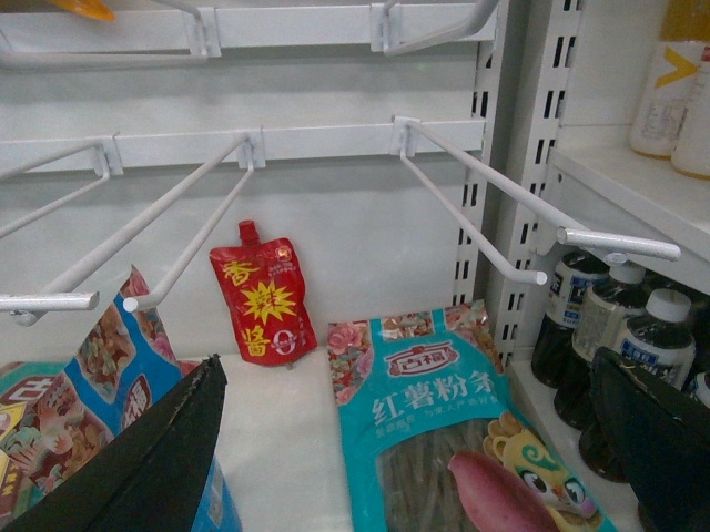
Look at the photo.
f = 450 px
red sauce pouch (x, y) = (263, 294)
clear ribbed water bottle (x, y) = clear ribbed water bottle not found
